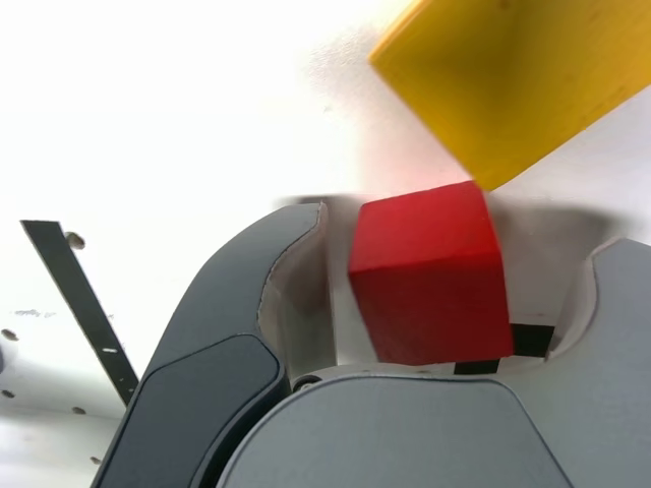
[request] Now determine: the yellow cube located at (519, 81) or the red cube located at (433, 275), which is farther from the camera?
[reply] the red cube
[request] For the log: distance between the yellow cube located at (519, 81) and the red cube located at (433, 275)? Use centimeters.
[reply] 4.8 cm
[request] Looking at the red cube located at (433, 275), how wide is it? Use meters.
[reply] 0.039 m
